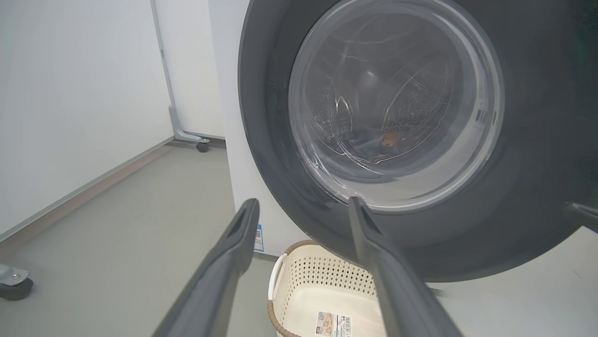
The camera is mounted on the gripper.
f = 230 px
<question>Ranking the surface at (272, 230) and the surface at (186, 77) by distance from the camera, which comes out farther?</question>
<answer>The surface at (186, 77).</answer>
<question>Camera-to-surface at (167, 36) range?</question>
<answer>92.6 cm.</answer>
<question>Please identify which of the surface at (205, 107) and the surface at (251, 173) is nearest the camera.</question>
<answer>The surface at (251, 173).</answer>
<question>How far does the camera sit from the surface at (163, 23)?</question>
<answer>90.0 cm.</answer>
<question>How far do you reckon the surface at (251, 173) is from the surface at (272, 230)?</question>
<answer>16.7 cm.</answer>
